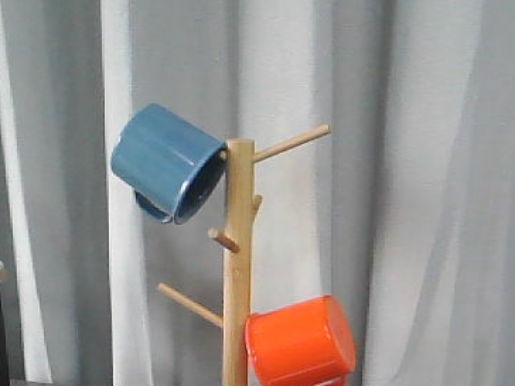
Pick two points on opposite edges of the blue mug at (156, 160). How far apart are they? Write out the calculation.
Actual size ~ 7.9 cm
Edge pixels: (120, 140), (210, 191)
Apparent size = sqrt((210 - 120)**2 + (191 - 140)**2) = 103 px
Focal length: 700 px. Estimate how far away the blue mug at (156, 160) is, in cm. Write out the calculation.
Distance from the camera = focal length * actual size / apparent size = 700 * 7.9 / 103 = 53.7 cm
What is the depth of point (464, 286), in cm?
64.6
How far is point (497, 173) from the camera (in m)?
0.611
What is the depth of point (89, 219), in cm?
74.5
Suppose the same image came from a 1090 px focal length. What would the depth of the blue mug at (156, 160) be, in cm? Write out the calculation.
Distance from the camera = focal length * actual size / apparent size = 1090 * 7.9 / 103 = 83.6 cm
